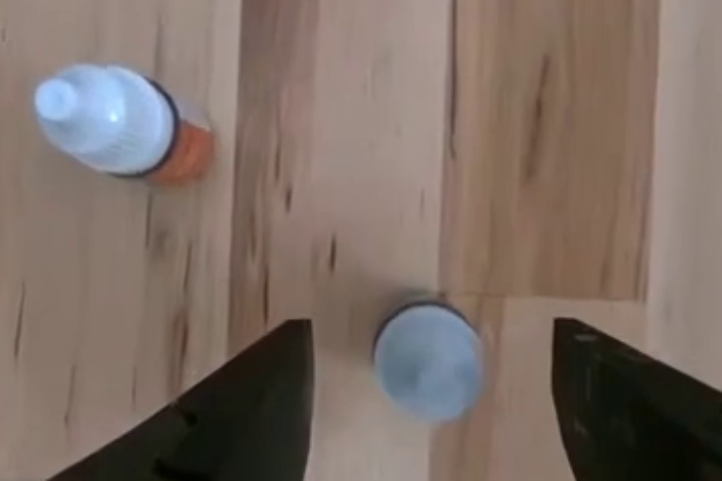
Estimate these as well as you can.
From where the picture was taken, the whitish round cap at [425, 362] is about 0.10 m away.
